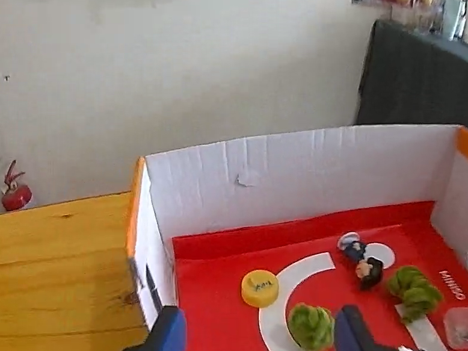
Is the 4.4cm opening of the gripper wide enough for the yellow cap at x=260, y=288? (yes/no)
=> yes
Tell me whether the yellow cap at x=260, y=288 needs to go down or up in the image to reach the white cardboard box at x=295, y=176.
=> up
